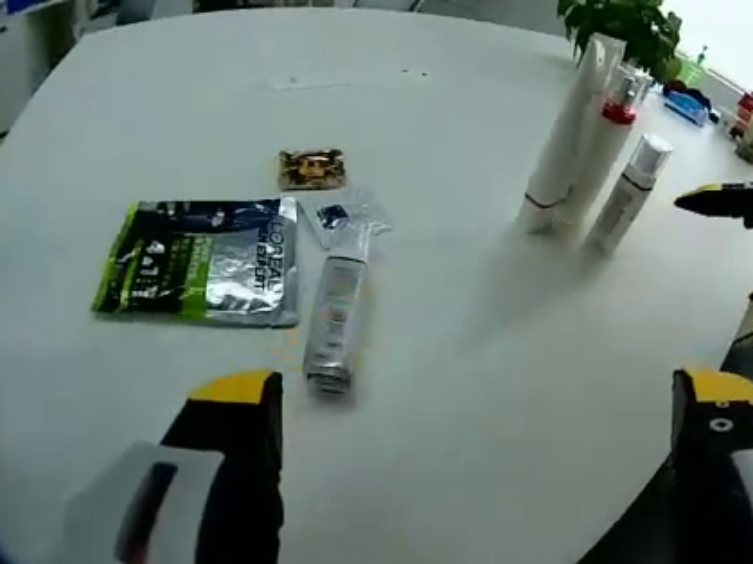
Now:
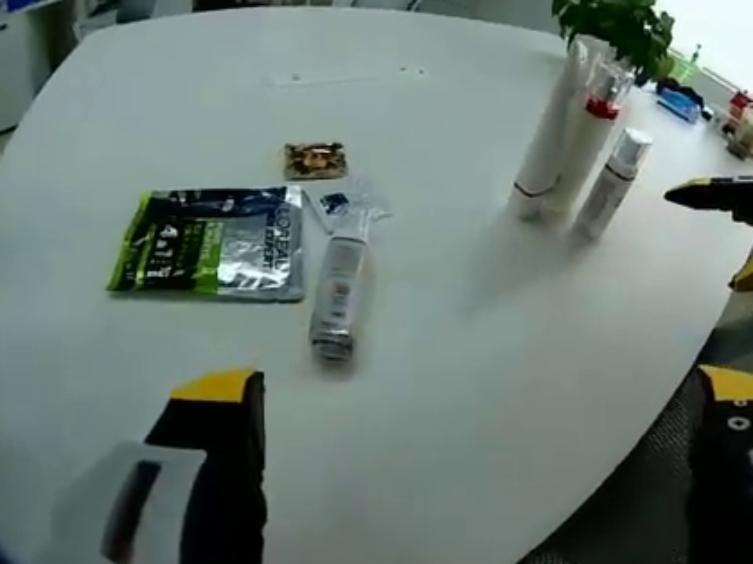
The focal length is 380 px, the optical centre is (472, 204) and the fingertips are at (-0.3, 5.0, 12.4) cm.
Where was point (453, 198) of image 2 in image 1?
[459, 209]
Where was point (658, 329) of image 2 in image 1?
[674, 341]
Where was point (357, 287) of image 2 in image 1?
[355, 312]
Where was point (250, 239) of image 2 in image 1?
[240, 257]
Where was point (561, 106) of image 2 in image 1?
[577, 111]
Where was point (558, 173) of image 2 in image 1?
[570, 182]
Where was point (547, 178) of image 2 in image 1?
[560, 188]
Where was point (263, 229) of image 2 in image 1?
[254, 245]
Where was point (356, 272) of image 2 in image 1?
[354, 296]
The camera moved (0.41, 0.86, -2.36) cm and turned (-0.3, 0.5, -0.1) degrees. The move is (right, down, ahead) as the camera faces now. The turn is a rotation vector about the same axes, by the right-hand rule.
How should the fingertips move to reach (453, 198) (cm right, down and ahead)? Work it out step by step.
Match in image 1: (459, 209)
Lens distortion: small
With the camera's turn undone = (459, 209) rotated by (0.3, -0.5, 0.1) degrees = (456, 207)
Shift in y = 207 − 198 = 9 px, too small to triangulate
Depth ≈ 37.8 cm
Right of the camera = (x − centre x) × depth / focal length = (453 − 472) × 37.8 / 380 = -1.9 cm
Down from the camera = (y − centre y) × depth / focal length = (198 − 204) × 37.8 / 380 = -0.6 cm
Offset = (right, down, depth) − fingertips = (-1.9, -0.6, 37.8) − (-0.3, 5.0, 12.4) = (-1.6, -5.6, 25.4) cm
Is that point where the fingertips would close? no
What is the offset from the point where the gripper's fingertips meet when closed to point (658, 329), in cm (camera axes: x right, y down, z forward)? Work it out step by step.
Match in image 1: (674, 341)
Lens distortion: too large to triangulate
Depth ≈ 30.6 cm
Right of the camera ≈ 17.1 cm
Down from the camera ≈ 11.5 cm
Offset = (right, down, depth) − fingertips = (17.1, 11.5, 30.6) − (-0.3, 5.0, 12.4) = (17.4, 6.5, 18.2) cm
Is that point where the fingertips would close? no
